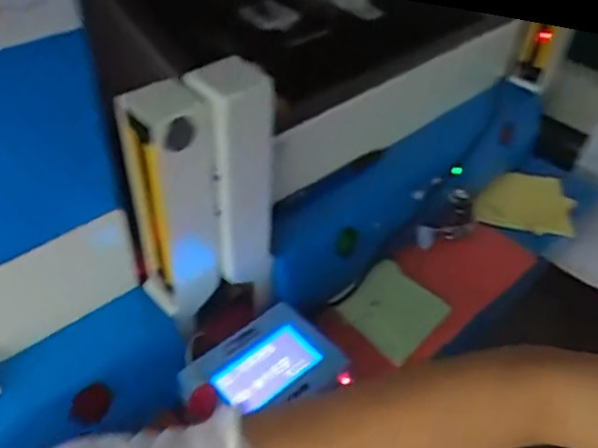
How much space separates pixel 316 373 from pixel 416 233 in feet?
0.616

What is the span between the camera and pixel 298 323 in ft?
1.419

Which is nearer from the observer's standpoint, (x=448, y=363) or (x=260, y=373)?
(x=448, y=363)

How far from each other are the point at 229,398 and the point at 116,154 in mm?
178

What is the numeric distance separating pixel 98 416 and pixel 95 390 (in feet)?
0.056

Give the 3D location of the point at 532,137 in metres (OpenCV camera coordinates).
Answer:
(0.260, -0.096, 0.638)

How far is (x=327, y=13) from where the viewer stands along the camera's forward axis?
0.704 meters

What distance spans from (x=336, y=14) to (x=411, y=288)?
36.2cm

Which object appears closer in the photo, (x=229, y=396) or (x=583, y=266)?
(x=229, y=396)

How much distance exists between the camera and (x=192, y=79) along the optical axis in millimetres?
331

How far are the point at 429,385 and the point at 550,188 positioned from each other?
0.357 meters

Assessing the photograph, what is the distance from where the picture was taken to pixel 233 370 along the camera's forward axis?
0.403 metres

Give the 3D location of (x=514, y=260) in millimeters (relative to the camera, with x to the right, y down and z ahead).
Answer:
(214, 36, 570)

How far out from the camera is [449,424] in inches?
13.49

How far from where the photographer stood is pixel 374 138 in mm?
842

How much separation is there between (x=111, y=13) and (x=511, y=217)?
438 millimetres

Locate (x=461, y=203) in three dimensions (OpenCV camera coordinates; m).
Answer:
(0.153, -0.020, 0.541)

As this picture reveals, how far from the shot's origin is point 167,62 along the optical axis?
0.447m

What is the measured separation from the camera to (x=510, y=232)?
0.579 metres

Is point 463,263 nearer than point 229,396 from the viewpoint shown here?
No

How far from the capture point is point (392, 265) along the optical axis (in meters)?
0.508

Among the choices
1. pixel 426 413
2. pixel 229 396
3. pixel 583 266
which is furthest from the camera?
pixel 583 266

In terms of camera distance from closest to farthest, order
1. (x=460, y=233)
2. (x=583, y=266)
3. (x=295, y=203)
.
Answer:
(x=295, y=203) → (x=460, y=233) → (x=583, y=266)
